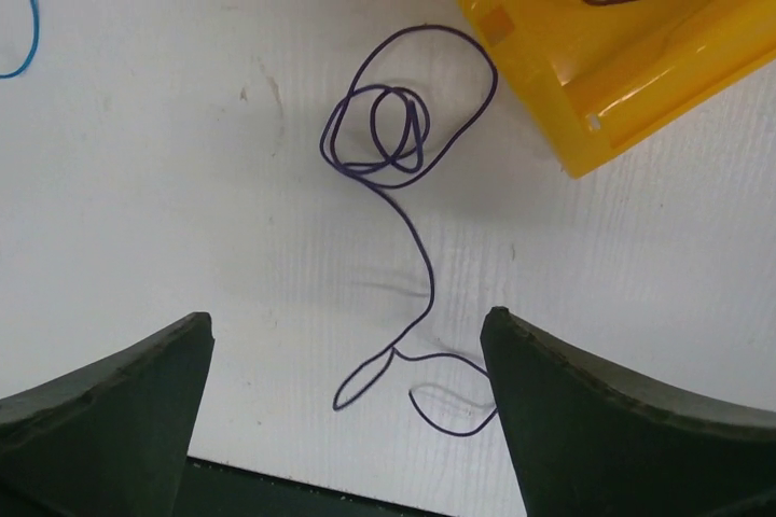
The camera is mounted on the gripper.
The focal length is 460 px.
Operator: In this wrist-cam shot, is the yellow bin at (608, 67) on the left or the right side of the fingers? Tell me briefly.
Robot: My answer: right.
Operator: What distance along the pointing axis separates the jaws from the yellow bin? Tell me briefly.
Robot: 7.1 centimeters in the pointing direction.
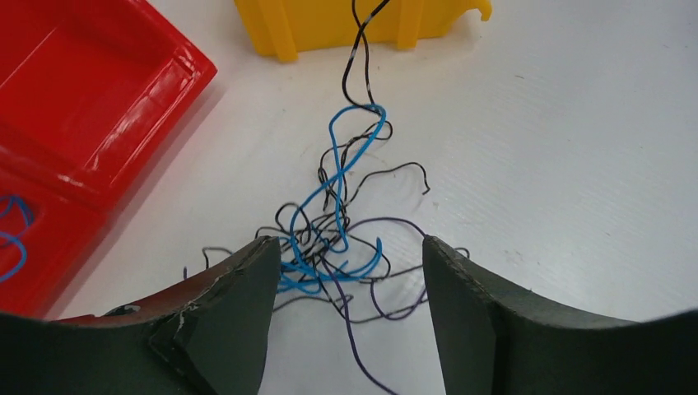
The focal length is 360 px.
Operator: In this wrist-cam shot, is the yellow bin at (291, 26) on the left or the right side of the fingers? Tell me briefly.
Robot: My answer: left.
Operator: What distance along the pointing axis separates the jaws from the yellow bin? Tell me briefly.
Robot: 16.5 centimeters in the pointing direction.
